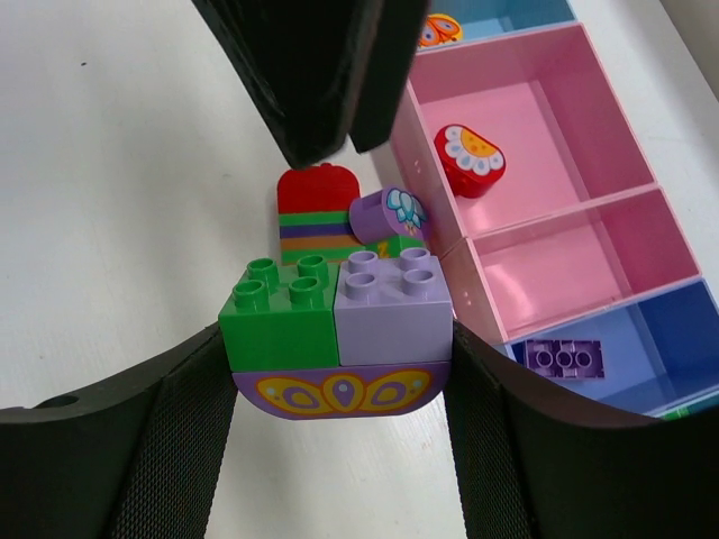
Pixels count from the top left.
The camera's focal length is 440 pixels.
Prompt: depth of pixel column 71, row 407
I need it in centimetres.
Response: ~7.2 cm.

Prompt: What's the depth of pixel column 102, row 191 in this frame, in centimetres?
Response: ~35.0 cm.

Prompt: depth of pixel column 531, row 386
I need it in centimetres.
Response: ~8.7 cm.

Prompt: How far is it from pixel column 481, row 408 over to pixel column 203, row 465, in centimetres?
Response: ~7.0 cm.

